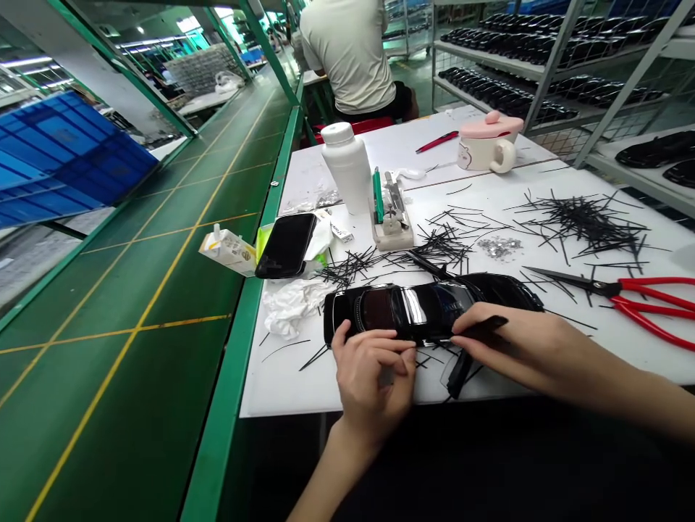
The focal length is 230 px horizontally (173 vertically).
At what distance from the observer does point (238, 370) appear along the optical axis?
32.2cm

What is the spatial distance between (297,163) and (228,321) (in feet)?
2.086

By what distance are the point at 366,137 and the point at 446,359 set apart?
0.770m

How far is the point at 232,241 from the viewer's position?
374 millimetres

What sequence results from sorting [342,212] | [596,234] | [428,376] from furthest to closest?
[342,212] → [596,234] → [428,376]

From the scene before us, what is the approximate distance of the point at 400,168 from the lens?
53.1 cm

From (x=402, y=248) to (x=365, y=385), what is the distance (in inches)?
9.53

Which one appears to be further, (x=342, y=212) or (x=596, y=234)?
(x=342, y=212)

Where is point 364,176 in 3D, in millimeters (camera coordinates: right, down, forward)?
(29, -183, 377)

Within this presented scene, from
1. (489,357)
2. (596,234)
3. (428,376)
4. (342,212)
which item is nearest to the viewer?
(489,357)

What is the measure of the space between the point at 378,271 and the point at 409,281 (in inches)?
2.10

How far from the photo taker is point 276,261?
1.430 feet

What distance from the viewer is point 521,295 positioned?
0.796ft

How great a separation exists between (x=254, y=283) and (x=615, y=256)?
0.529 meters

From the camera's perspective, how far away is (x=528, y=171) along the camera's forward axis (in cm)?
42.2

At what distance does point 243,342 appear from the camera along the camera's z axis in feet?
1.153

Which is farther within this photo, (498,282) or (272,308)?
(272,308)

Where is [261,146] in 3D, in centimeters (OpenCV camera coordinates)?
(-34.2, -60.2, 92.7)

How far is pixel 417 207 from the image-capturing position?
0.420 metres

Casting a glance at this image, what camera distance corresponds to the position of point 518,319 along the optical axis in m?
0.159

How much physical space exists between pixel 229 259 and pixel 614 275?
515 mm

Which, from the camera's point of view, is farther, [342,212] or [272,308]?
[342,212]

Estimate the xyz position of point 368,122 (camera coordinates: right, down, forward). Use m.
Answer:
(0.142, -1.214, 1.514)
